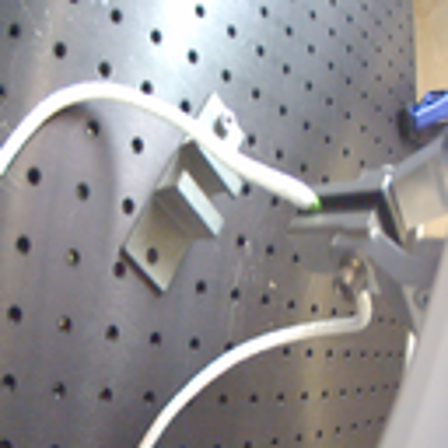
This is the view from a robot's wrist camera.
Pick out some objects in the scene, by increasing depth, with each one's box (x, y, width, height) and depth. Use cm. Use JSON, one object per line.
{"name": "metal bracket", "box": [126, 94, 119, 196], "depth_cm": 18.8}
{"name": "blue clamp", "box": [410, 91, 38, 39], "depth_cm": 34.8}

